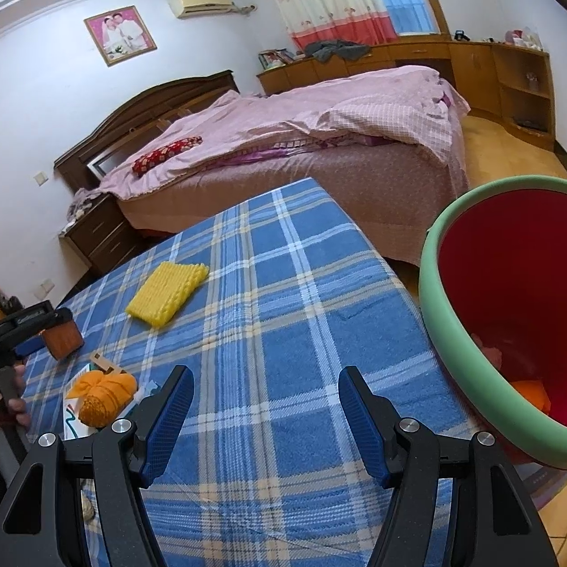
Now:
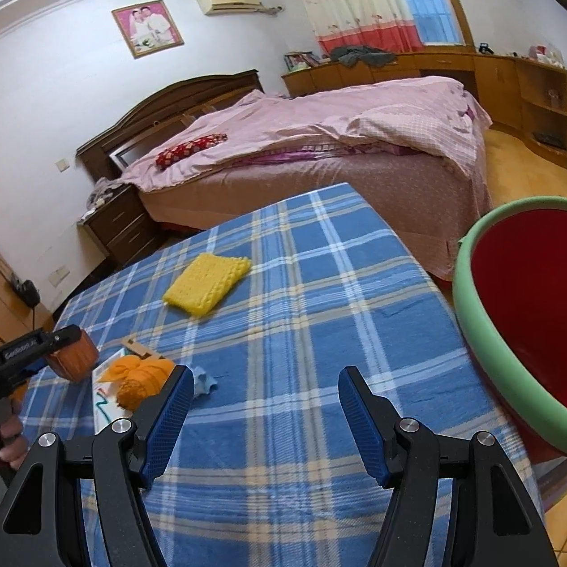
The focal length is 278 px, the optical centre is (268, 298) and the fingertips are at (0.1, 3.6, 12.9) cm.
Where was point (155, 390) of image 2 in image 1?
[114, 404]
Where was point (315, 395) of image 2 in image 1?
[265, 408]
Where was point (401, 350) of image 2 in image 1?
[359, 357]
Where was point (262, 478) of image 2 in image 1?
[214, 495]
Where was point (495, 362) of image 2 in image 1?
[463, 367]
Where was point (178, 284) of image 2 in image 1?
[139, 295]
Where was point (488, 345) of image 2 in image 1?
[455, 347]
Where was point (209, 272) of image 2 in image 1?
[168, 282]
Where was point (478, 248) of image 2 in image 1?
[447, 236]
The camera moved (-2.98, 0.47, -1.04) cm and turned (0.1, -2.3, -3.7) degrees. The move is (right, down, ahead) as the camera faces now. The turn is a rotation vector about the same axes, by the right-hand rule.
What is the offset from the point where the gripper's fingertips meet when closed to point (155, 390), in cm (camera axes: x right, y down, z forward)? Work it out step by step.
Match in image 1: (114, 404)
Lens distortion: too large to triangulate
Estimated depth ≈ 19.4 cm
Right of the camera ≈ -8.8 cm
Down from the camera ≈ 7.1 cm
Offset = (right, down, depth) − fingertips = (-8.8, 7.1, 19.4) − (0.1, 3.6, 12.9) = (-8.9, 3.5, 6.5) cm
Would the fingertips close on that exact spot? no
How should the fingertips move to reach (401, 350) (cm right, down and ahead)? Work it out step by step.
Match in image 1: (359, 357)
Lens distortion: too large to triangulate
Estimated depth ≈ 16.6 cm
Right of the camera ≈ 8.8 cm
Down from the camera ≈ 3.5 cm
Offset = (right, down, depth) − fingertips = (8.8, 3.5, 16.6) − (0.1, 3.6, 12.9) = (8.7, -0.1, 3.7) cm
Would the fingertips close on that exact spot? no
